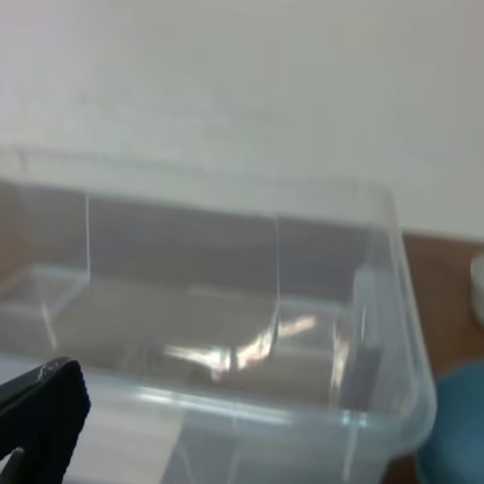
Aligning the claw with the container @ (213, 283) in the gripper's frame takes 3 inches to the left and 6 inches down.
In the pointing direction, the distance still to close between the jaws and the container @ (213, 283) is 13 inches.
